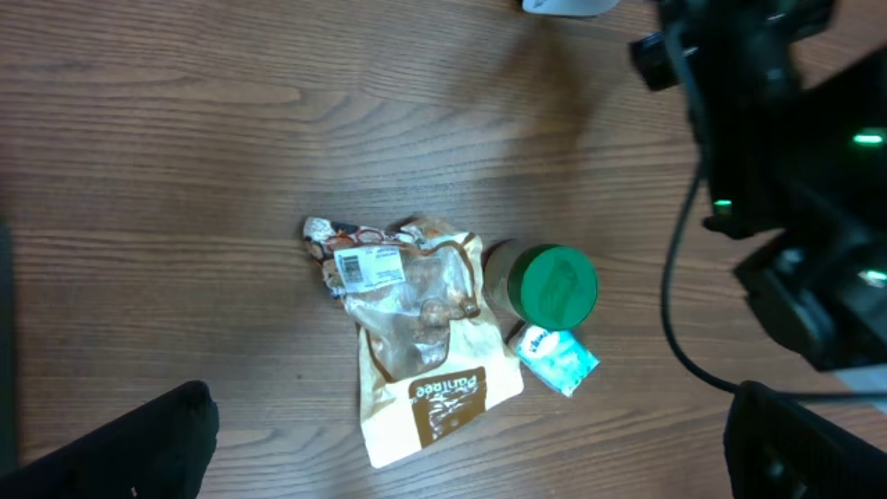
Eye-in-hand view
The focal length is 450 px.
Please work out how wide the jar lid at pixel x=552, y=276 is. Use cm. 7.0 cm
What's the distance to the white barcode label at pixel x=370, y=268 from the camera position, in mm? 347 mm
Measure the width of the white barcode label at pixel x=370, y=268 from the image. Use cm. 3.5 cm
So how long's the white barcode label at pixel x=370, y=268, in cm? 4.8 cm
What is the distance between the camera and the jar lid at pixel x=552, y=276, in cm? 34.1 cm
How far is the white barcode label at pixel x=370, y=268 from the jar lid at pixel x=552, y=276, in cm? 13.8 cm
